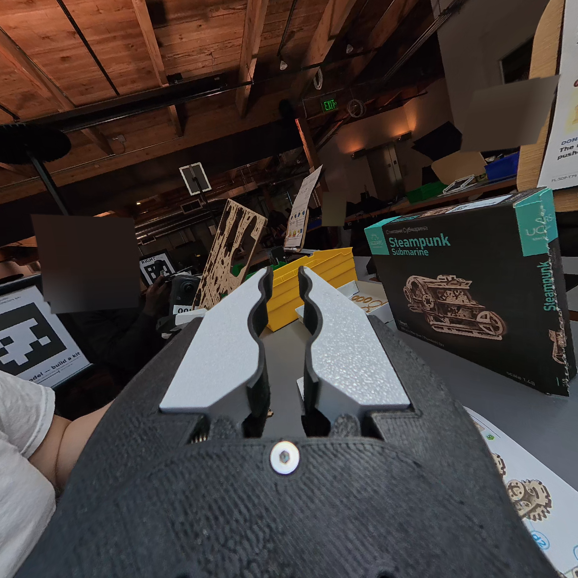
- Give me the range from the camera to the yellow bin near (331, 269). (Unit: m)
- About 0.605 m.
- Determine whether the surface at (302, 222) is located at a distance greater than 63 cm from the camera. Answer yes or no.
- Yes.
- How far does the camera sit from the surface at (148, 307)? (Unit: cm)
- About 99.5 cm.
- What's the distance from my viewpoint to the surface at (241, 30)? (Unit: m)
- About 3.174 m.
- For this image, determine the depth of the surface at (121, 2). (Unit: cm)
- About 232.1 cm.
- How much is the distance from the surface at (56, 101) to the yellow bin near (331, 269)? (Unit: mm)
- About 4084 mm.
